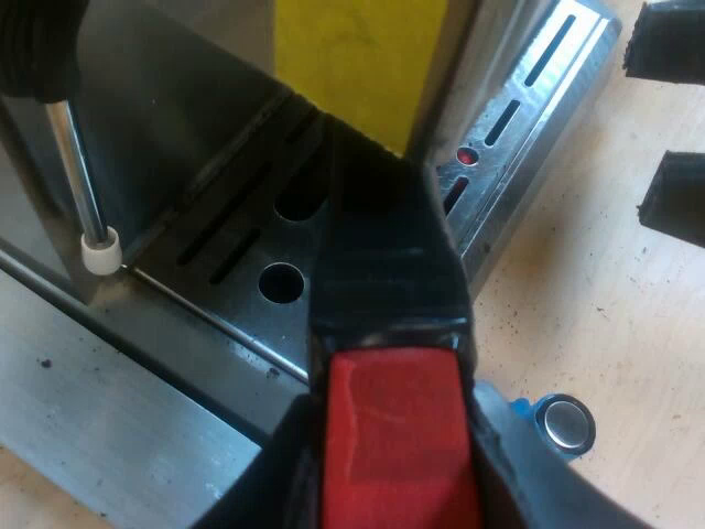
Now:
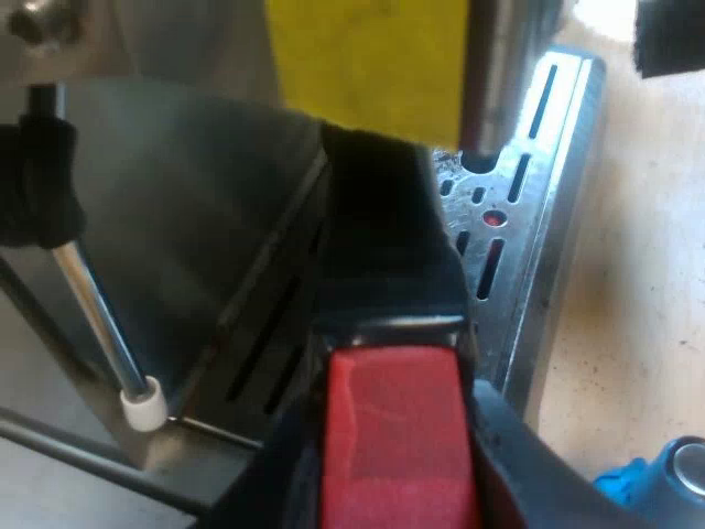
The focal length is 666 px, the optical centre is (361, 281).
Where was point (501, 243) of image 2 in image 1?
[466, 181]
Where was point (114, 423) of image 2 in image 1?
[70, 260]
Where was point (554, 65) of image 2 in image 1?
[572, 15]
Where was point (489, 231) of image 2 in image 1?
[459, 168]
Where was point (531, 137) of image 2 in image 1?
[526, 84]
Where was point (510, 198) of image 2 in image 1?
[487, 141]
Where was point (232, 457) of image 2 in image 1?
[173, 314]
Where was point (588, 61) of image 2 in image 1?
[605, 20]
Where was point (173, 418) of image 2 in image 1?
[125, 265]
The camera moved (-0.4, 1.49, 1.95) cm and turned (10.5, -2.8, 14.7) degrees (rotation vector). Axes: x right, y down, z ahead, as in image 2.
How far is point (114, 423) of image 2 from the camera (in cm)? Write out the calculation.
Same point in image 1: (70, 260)
Lens distortion: small
Corrected for the turn = (70, 260) rotated by (-10.5, 2.8, -14.7) degrees = (122, 452)
Shift in y = 452 - 423 = 29 px
Pixels from centre = 452 - 281 = 171 px
Depth = (focal length * move down - pixels from centre * move ahead) / shift = (666 * 1.49 - 171 * 1.95) / 29 = (992.34 - 333.45) / 29 = 658.89 / 29 = 22.7 cm
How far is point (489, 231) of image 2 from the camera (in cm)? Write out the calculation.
Same point in image 1: (459, 168)
Lens distortion: small
Corrected for the turn = (459, 168) rotated by (-10.5, 2.8, -14.7) degrees = (474, 264)
Shift in y = 264 - 231 = 33 px
Pixels from centre = 264 - 281 = -17 px
Depth = (focal length * move down - pixels from centre * move ahead) / shift = (666 * 1.49 - (-17) * 1.95) / 33 = (992.34 - (-33.15)) / 33 = 1025.49 / 33 = 31.1 cm
